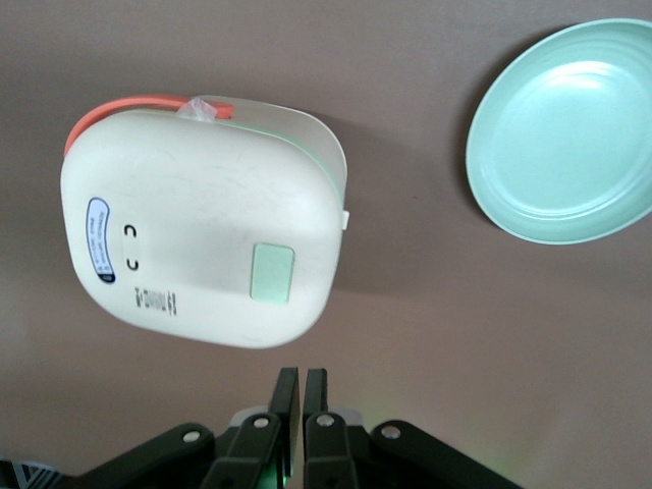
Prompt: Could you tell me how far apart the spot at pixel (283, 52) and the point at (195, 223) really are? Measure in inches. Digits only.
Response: 8.2

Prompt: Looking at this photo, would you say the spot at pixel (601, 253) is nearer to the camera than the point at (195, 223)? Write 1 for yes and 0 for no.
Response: 0

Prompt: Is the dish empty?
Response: Yes, it's empty.

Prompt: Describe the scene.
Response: A rounded white appliance with an orange-red handle and a pale green button sits on a plain brownish-grey surface. An empty pale green dish is to its right, partly cut off by the edge of the photo. The black jaws of a gripper reach in from the bottom.

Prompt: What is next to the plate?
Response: A rounded white appliance.

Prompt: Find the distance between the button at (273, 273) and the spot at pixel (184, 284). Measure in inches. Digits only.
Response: 2.5

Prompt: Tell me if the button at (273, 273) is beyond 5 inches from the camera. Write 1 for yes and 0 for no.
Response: 1

